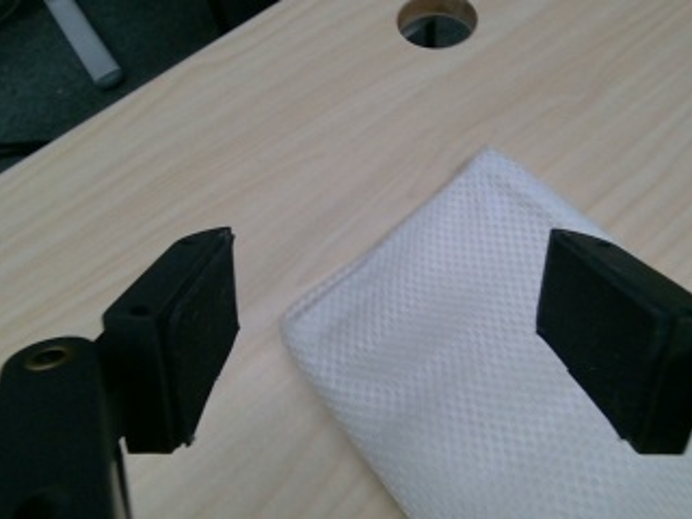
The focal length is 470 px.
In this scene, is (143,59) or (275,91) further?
(143,59)

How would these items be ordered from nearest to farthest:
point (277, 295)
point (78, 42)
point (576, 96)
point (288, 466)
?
point (288, 466) < point (277, 295) < point (576, 96) < point (78, 42)

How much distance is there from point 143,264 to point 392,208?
0.131 m

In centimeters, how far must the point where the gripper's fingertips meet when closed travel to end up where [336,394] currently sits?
11.3

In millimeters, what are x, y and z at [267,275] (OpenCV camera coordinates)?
(-39, 8, 233)

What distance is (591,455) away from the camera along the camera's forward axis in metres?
0.188

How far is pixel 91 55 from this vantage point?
130.8 cm

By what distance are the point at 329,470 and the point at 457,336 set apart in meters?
0.080

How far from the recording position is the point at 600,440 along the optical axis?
0.189 metres

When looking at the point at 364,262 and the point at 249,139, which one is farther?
the point at 249,139

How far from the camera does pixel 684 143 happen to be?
0.239 metres

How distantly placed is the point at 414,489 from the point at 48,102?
153.6 cm

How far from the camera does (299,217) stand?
24.4cm

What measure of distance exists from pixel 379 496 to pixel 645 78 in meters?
0.260

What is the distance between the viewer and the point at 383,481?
19.2 centimetres

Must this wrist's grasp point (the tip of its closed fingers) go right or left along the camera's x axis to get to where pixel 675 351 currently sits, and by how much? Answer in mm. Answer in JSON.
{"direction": "right", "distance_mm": 38}

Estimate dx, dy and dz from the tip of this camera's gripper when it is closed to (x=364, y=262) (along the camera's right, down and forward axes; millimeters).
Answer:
(-3, 0, 119)

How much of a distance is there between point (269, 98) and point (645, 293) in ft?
0.804

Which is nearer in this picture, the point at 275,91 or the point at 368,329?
the point at 368,329

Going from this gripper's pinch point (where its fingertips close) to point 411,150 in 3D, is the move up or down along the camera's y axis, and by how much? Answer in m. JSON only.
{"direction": "up", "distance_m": 0.061}

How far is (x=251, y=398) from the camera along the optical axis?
21.0cm

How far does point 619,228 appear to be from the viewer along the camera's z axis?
0.224 metres

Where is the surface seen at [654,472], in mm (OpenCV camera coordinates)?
(122, 85, 182)

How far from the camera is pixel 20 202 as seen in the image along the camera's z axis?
0.266 metres

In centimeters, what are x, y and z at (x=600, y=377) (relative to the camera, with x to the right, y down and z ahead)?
(4.7, 2.2, 8.5)

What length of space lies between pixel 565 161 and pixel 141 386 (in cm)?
23.4

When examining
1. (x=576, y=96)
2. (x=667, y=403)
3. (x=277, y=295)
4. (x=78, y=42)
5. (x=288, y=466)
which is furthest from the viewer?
(x=78, y=42)
